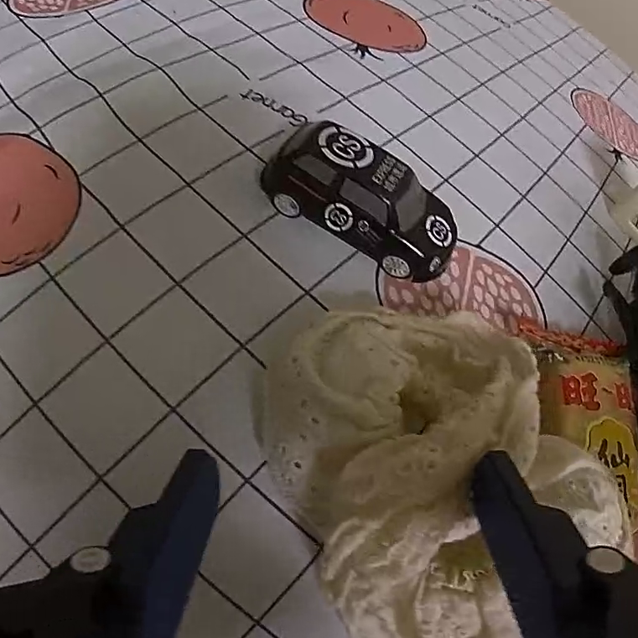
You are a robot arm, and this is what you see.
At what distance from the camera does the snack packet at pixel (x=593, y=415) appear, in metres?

~0.154 metres

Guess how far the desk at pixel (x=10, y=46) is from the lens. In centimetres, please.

~17.4 centimetres

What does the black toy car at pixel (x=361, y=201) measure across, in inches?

~1.4 inches

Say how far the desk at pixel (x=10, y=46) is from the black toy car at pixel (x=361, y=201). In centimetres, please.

~18.3 centimetres

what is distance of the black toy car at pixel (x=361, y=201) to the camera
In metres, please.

~0.163 metres

